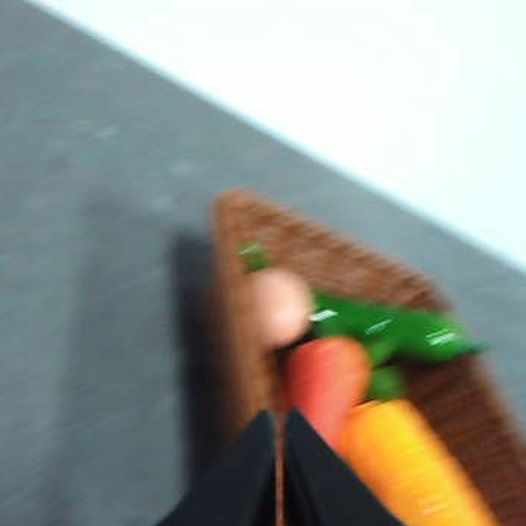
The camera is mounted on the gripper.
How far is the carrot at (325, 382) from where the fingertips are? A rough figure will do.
roughly 0.23 metres

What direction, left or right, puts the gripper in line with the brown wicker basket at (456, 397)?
right

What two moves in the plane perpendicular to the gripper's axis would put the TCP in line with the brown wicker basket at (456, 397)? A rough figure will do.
right: 0.11 metres, then down: 0.16 metres

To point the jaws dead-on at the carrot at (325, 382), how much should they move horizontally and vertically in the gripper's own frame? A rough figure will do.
right: 0.02 metres, then down: 0.11 metres

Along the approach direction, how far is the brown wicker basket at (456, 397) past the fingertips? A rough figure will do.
roughly 0.27 metres

